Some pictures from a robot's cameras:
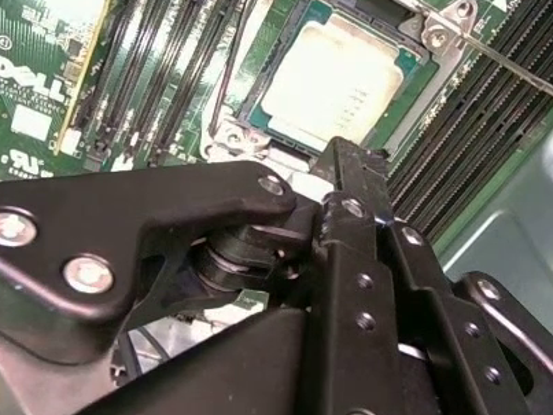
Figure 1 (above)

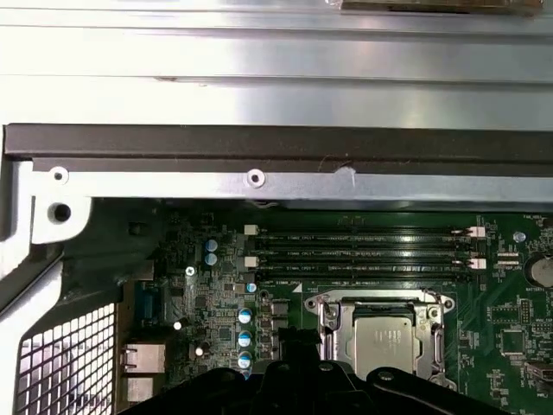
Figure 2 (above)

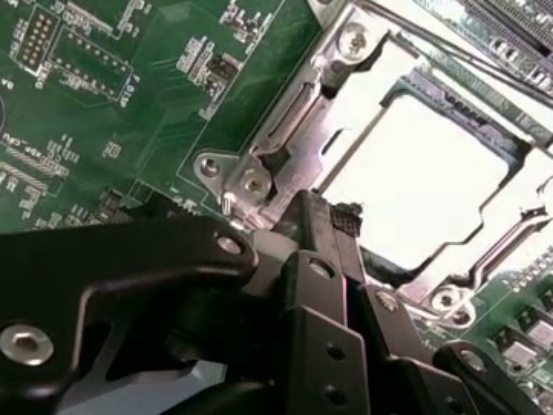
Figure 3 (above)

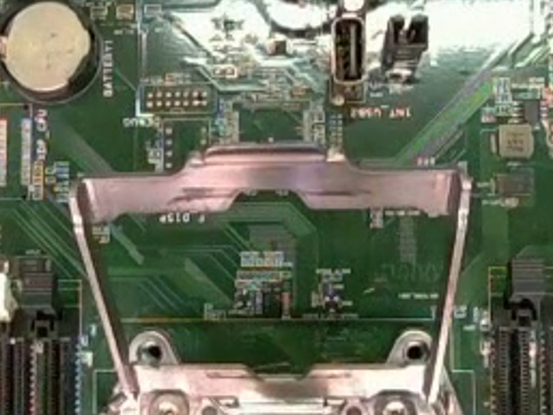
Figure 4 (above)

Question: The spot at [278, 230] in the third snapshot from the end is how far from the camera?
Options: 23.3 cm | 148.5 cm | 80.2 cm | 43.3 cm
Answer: 23.3 cm

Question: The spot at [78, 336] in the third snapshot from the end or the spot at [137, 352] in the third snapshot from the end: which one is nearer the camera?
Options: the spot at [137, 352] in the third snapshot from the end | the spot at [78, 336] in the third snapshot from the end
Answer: the spot at [78, 336] in the third snapshot from the end

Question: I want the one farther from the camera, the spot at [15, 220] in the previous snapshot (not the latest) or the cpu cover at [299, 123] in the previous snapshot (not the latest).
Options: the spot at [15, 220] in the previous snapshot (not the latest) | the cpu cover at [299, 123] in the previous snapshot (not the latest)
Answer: the spot at [15, 220] in the previous snapshot (not the latest)

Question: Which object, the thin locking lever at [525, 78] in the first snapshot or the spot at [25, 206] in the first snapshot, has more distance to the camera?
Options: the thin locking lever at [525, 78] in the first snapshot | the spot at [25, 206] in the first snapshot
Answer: the thin locking lever at [525, 78] in the first snapshot

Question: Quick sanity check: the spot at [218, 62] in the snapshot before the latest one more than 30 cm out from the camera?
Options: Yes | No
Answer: No

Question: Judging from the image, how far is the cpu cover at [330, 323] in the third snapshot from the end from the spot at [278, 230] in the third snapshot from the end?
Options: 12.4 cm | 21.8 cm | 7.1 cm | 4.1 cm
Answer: 7.1 cm

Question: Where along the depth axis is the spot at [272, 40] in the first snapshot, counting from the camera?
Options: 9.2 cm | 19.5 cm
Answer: 19.5 cm

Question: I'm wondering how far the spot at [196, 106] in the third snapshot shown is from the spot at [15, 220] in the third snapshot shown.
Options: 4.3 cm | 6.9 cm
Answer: 6.9 cm

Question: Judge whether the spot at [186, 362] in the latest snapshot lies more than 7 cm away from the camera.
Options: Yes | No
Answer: Yes

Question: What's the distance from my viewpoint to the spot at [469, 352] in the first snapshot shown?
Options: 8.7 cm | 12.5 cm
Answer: 8.7 cm

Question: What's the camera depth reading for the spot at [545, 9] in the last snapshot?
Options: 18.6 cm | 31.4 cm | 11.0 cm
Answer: 18.6 cm

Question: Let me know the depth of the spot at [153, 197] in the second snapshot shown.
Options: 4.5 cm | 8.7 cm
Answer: 8.7 cm

